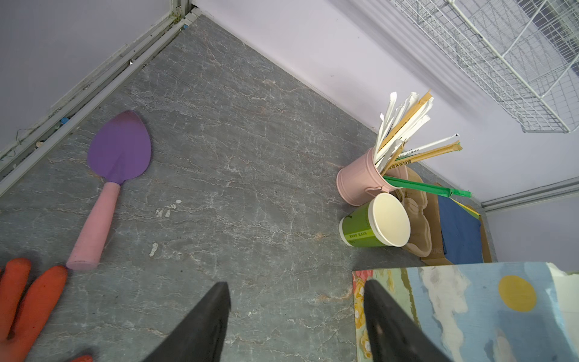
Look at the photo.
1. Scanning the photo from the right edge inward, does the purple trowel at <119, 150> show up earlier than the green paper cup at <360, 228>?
No
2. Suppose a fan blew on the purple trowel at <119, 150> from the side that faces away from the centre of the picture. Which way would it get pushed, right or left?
Right
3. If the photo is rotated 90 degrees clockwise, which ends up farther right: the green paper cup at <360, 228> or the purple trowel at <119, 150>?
The purple trowel
